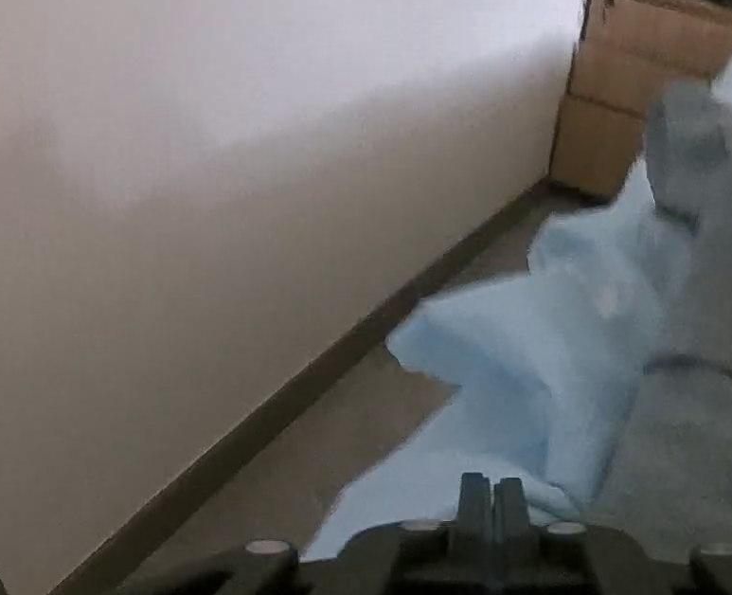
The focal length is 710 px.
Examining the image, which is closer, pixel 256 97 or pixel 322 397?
pixel 256 97

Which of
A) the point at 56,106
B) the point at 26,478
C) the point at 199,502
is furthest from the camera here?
the point at 199,502

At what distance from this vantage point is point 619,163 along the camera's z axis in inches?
66.57

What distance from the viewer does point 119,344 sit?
0.795m

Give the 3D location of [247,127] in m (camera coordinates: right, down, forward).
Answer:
(-0.150, -0.208, 0.851)

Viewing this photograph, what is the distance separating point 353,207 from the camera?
1123 mm

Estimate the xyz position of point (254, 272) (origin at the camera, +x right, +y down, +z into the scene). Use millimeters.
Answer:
(-155, -35, 972)

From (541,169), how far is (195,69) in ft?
3.928

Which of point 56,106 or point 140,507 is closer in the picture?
point 56,106

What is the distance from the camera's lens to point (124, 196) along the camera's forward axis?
0.725 m

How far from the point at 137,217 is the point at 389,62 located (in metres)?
0.490

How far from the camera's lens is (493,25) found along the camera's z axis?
1272 mm

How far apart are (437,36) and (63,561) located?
3.181 ft

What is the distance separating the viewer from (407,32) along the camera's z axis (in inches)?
41.58

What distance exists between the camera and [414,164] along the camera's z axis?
1224mm

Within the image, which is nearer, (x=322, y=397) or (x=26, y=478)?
(x=26, y=478)

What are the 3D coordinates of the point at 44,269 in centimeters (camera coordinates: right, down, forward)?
(-32.8, -3.1, 66.6)

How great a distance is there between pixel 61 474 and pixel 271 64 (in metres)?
0.549

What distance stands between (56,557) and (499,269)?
1.084 m

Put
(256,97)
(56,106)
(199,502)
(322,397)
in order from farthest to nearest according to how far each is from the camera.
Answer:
(322,397) > (199,502) > (256,97) > (56,106)

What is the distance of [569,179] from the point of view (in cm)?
178.8

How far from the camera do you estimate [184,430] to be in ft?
3.114

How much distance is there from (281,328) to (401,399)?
251mm
